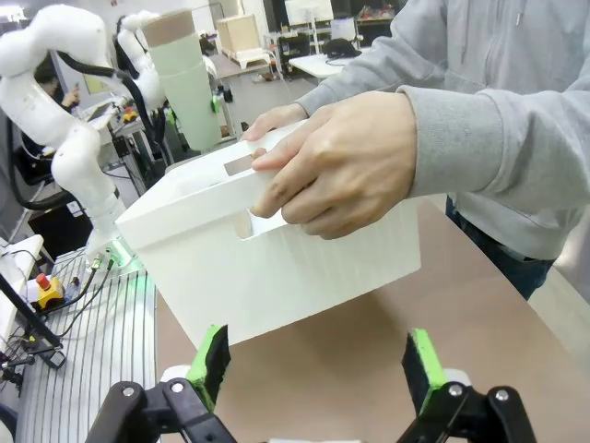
3D dist the spot at pixel x=50, y=348 to the basket located at x=276, y=268 ... 25.1 in
3D distance between the spot at pixel x=136, y=257 and the spot at pixel x=132, y=323 ... 9.0 in
distance from camera to the basket located at x=276, y=268 ... 12.6 in
viewer distance to the spot at pixel x=132, y=323 ... 28.9 in
the spot at pixel x=509, y=320 → the spot at pixel x=466, y=332 length ... 3.1 in
the spot at pixel x=466, y=332 camera depth ... 17.3 in
range to the spot at pixel x=459, y=429 ... 3.3 in
the spot at pixel x=50, y=348 depth from viewpoint ... 22.5 in
